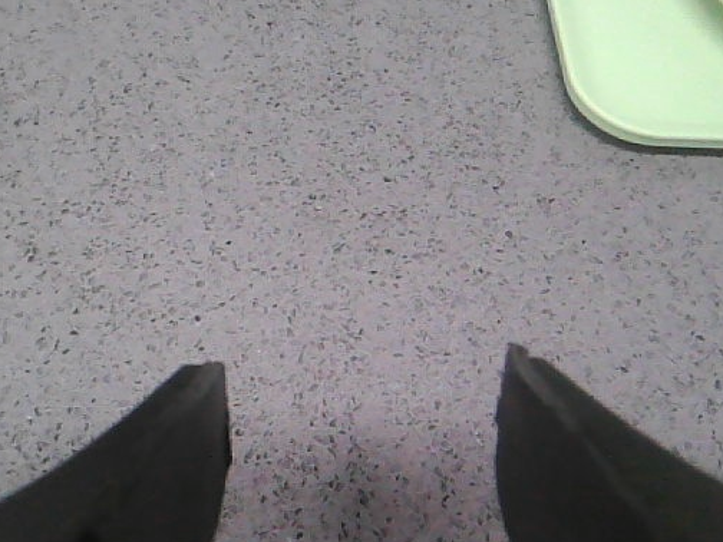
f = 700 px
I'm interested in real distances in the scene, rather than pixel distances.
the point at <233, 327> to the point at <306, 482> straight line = 2.3 inches
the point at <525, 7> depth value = 13.4 inches
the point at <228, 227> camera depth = 10.4 inches
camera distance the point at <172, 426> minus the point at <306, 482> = -5.1 inches
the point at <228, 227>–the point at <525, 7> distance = 7.4 inches
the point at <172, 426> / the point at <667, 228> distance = 9.5 inches
